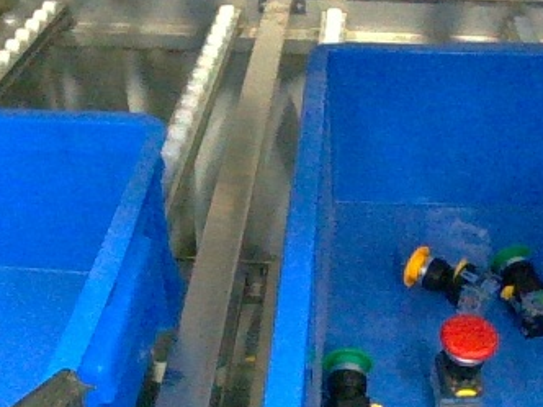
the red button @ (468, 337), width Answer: 4.1 cm
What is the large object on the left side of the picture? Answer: It is a blue bin that looks empty from what can be seen.
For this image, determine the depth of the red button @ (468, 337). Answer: 47.3 cm
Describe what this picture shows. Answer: Two blue bins sit on either side of grey metal rails, and the right one holds several push-button switches with red, green and yellow-orange tops.
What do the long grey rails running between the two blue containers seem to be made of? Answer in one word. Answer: Metal
